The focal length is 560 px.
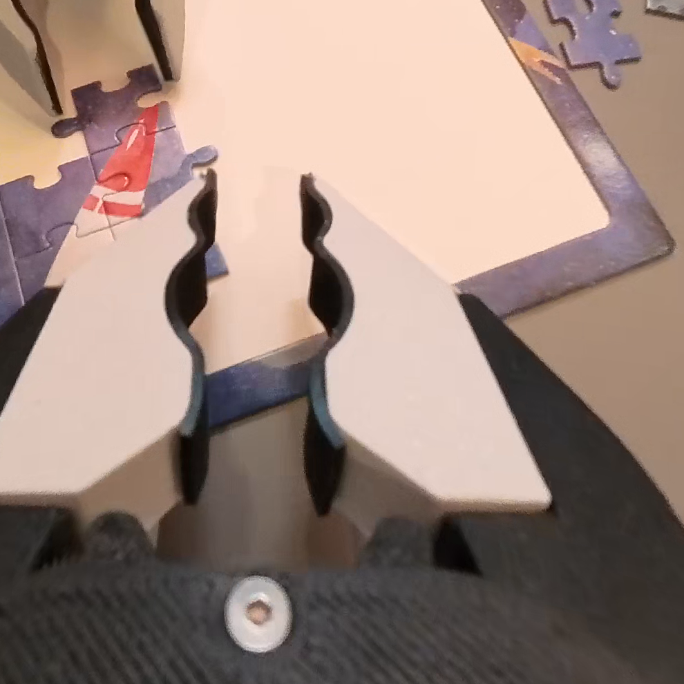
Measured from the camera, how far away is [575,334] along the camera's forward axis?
18.6 centimetres

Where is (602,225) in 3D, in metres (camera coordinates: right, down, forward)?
(0.083, -0.041, 0.193)

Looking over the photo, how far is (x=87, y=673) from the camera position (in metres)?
0.050

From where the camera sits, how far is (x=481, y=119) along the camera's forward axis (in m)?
0.192

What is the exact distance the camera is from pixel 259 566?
0.537 feet

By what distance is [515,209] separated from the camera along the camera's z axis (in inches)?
7.45

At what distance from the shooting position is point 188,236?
101 millimetres

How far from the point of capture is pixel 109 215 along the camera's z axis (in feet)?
0.550

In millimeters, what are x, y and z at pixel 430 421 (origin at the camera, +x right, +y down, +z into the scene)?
(10, 9, 78)

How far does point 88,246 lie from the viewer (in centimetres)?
16.6

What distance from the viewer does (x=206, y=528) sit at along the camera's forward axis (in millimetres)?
163

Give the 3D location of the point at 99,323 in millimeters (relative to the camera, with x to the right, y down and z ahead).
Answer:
(-38, -3, 83)
